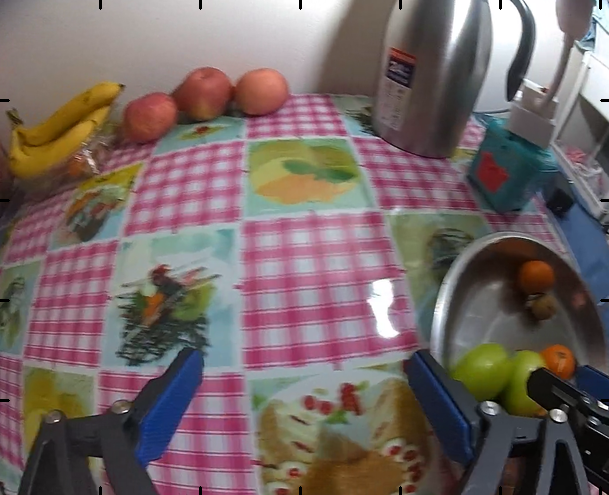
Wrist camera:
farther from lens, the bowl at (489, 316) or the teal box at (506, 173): The teal box.
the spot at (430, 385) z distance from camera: 8.3 cm.
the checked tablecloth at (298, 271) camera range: 20.1 cm.
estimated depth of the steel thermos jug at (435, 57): 19.8 cm.
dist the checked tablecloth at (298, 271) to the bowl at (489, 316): 16.2 cm.
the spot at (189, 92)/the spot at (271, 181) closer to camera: The spot at (271, 181).
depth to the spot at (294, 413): 14.6 cm.
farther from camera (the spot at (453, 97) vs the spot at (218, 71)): The spot at (218, 71).
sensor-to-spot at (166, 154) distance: 28.6 cm.
